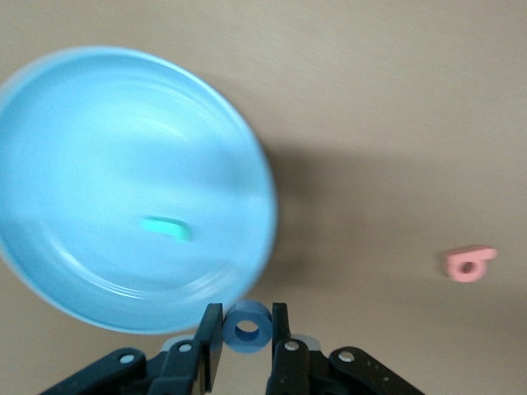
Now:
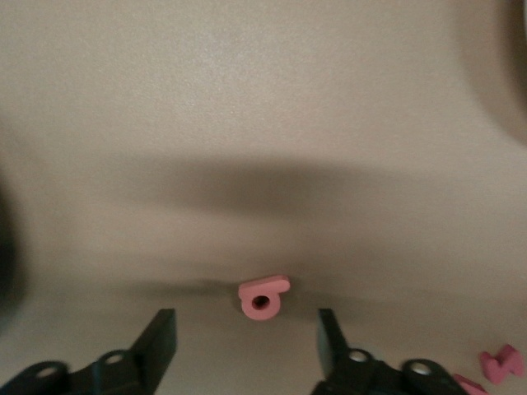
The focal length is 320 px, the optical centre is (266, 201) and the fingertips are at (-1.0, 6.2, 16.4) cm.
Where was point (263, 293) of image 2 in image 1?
[470, 259]
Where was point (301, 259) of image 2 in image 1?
[505, 232]
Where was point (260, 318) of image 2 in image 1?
[466, 280]
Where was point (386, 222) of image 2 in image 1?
out of view
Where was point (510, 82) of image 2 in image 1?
out of view
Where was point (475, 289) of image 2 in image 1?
out of view
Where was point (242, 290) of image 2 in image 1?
[449, 257]
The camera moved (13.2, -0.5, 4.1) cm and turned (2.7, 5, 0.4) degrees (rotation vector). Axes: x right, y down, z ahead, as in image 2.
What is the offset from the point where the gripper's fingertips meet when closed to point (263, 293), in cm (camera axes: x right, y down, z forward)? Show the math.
Same point in image 1: (470, 259)
Lens distortion: small
Without the rotation = (470, 259) rotated by (-2.7, -5, -0.4) degrees = (435, 270)
Shift in x = 435 − 263 = 172 px
Pixels from centre = 435 − 266 = 169 px
Depth = (focal length × move right − pixels from centre × move ahead) / shift = (320 × 13.2 − 169 × 4.1) / 172 = (4224 − 692.9) / 172 = 3531.1 / 172 = 20.5 cm
Right of the camera = (x − centre x) × depth / focal length = (263 − 266) × 20.5 / 320 = -0.2 cm
Down from the camera = (y − centre y) × depth / focal length = (293 − 201) × 20.5 / 320 = 5.9 cm
Offset = (right, down, depth) − fingertips = (-0.2, 5.9, 20.5) − (-1.0, 6.2, 16.4) = (0.8, -0.3, 4.1) cm
Between the fingers? no
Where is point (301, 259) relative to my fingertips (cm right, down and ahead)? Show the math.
Same point in image 1: (505, 232)
Lens distortion: small
Without the rotation = (505, 232) rotated by (-2.7, -5, -0.4) degrees = (465, 244)
Shift in x = 465 − 301 = 164 px
Pixels from centre = 465 − 266 = 199 px
Depth = (focal length × move right − pixels from centre × move ahead) / shift = (320 × 13.2 − 199 × 4.1) / 164 = (4224 − 815.9) / 164 = 3408.1 / 164 = 20.8 cm
Right of the camera = (x − centre x) × depth / focal length = (301 − 266) × 20.8 / 320 = 2.3 cm
Down from the camera = (y − centre y) × depth / focal length = (259 − 201) × 20.8 / 320 = 3.8 cm
Offset = (right, down, depth) − fingertips = (2.3, 3.8, 20.8) − (-1.0, 6.2, 16.4) = (3.3, -2.4, 4.4) cm
Between the fingers? no
